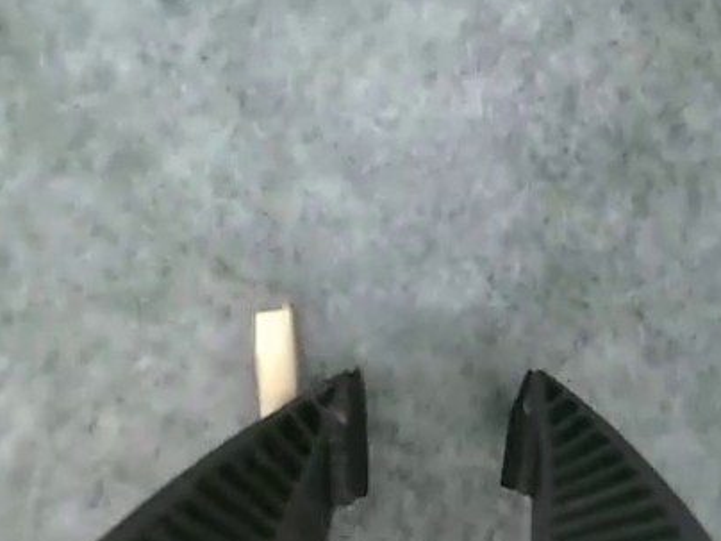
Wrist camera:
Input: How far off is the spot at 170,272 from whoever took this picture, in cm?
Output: 11.4 centimetres.
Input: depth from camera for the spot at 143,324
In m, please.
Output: 0.114 metres.
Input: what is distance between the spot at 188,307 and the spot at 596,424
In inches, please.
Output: 2.3 inches.
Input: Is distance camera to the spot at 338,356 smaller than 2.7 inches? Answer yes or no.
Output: No.
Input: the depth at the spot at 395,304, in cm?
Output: 12.2 centimetres.
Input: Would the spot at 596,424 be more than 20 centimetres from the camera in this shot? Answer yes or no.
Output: No.
